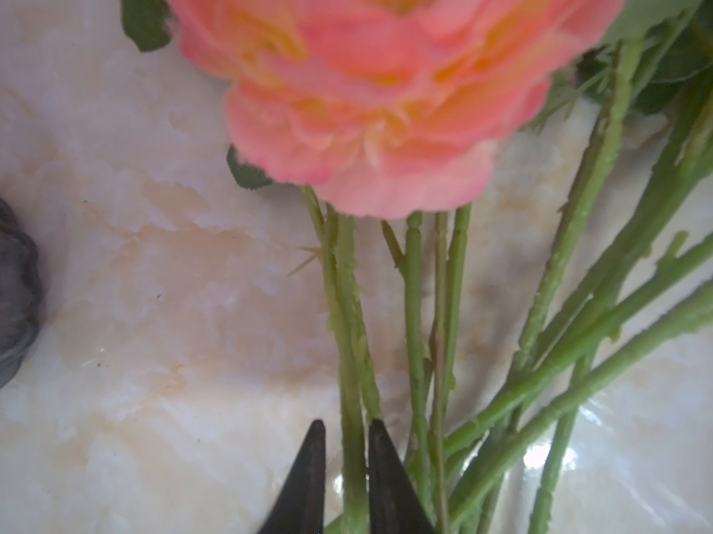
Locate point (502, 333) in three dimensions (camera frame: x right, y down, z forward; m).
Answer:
(0.057, 0.025, 0.121)

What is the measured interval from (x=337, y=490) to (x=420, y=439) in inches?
1.78

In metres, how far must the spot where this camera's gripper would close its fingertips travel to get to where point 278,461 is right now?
0.050

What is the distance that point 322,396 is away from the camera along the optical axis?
12.4cm

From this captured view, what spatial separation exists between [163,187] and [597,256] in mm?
175

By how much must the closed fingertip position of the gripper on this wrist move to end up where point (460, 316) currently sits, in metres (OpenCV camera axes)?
(0.046, -0.032, 0.027)

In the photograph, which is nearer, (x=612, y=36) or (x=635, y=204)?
(x=612, y=36)

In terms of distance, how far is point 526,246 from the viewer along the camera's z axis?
0.119 meters

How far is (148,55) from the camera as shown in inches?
4.72

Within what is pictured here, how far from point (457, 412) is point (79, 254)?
6.71 inches

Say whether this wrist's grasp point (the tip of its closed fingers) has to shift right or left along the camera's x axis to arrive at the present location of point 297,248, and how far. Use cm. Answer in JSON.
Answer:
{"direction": "left", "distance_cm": 2.0}

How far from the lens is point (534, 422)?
0.380 ft

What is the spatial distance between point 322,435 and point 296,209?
0.077m

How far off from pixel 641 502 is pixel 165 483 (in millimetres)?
197

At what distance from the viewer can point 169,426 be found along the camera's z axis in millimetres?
126

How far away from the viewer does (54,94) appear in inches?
4.77

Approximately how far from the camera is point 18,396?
0.127 meters

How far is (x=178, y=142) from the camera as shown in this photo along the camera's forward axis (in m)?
0.121

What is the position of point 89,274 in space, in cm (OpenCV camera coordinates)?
(-11.5, 0.3, 12.4)

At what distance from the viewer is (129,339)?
125mm

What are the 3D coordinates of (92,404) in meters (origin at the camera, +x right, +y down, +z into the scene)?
(-0.116, 0.056, 0.126)

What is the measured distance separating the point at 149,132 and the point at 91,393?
0.108 meters

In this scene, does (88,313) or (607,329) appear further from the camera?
(88,313)

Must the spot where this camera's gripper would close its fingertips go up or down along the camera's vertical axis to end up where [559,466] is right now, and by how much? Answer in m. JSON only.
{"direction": "down", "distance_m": 0.021}
